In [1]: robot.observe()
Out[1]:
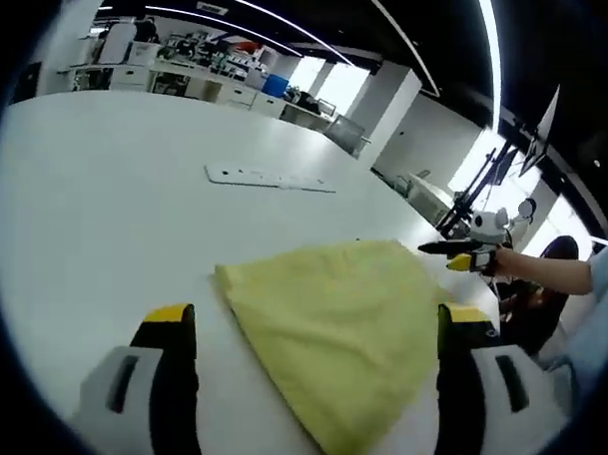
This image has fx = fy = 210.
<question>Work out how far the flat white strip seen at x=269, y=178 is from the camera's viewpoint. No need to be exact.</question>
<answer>38 cm</answer>
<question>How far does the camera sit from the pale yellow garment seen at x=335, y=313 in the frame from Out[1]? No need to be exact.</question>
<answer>20 cm</answer>
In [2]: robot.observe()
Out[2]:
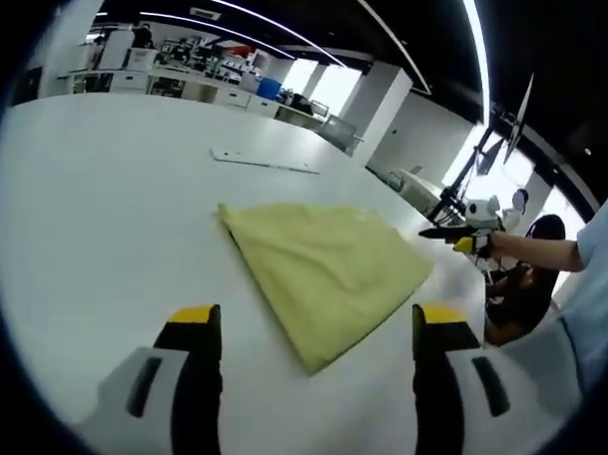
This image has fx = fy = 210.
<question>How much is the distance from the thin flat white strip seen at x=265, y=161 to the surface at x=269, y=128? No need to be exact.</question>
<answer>39 cm</answer>
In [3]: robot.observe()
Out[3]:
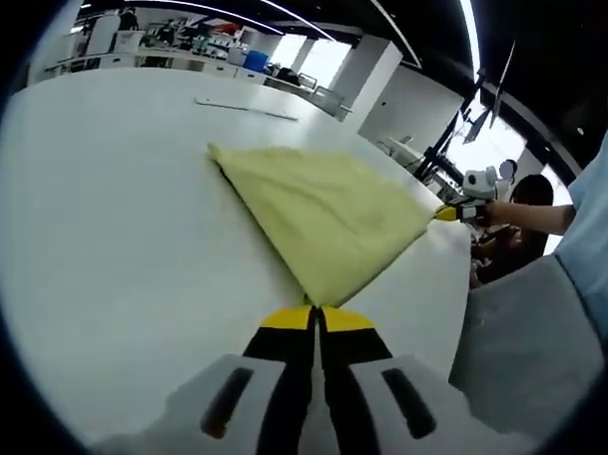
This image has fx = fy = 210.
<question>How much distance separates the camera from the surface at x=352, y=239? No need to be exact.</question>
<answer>20 cm</answer>
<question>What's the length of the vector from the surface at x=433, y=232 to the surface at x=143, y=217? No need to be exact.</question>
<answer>44 cm</answer>
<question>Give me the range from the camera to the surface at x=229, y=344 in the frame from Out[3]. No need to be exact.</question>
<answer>10 cm</answer>
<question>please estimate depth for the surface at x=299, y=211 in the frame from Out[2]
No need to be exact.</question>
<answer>33 cm</answer>
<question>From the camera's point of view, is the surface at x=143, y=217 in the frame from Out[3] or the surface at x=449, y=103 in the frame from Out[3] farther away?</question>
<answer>The surface at x=449, y=103 in the frame from Out[3]</answer>
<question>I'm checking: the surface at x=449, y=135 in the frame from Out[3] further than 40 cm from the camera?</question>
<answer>Yes</answer>
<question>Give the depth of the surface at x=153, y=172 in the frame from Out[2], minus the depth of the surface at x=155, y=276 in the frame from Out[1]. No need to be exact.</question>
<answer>10 cm</answer>
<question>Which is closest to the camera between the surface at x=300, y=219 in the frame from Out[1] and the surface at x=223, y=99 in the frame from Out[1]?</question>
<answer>The surface at x=300, y=219 in the frame from Out[1]</answer>
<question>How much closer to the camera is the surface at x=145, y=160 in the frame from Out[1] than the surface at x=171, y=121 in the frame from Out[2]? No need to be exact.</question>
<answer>18 cm</answer>
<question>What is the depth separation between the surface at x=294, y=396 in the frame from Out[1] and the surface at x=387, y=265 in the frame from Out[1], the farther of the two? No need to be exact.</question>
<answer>20 cm</answer>
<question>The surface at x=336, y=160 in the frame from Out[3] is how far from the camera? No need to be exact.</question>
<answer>36 cm</answer>
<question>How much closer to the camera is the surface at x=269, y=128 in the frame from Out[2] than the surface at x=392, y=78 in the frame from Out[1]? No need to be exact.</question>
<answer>239 cm</answer>
